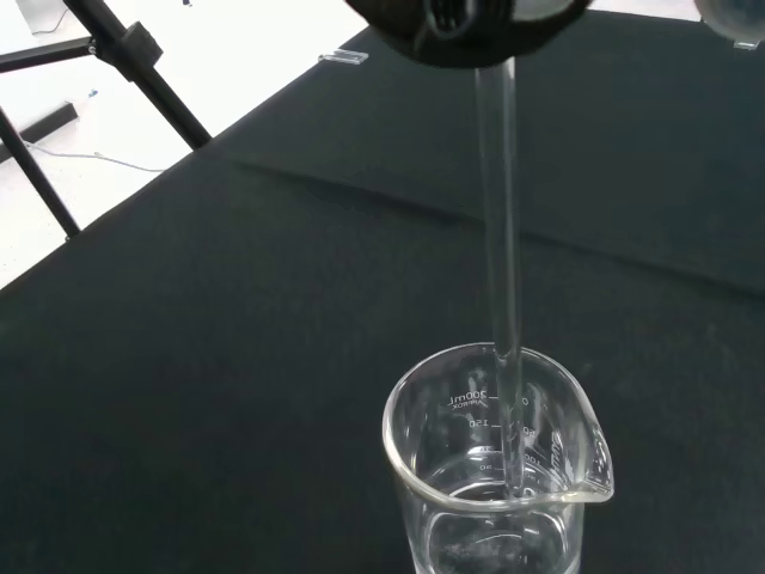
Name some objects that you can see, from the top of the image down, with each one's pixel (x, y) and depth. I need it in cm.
- black tripod: [132, 50]; 57.4 cm
- clear glass beaker: [441, 431]; 27.0 cm

